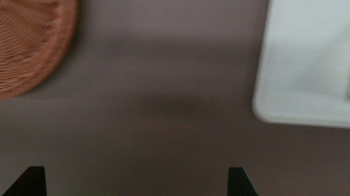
[request] Relative to the gripper's current aim, how far over and up or down is the cream-white tray at (320,36)?
A: left: 239 millimeters, down: 56 millimeters B: right: 239 millimeters, down: 56 millimeters C: right: 239 millimeters, up: 56 millimeters D: left: 239 millimeters, up: 56 millimeters
[reply] C
[request] Along the approach direction, how far is the cream-white tray at (320,36) past the fingertips?
A: 586 millimeters B: 289 millimeters C: 142 millimeters
[reply] B
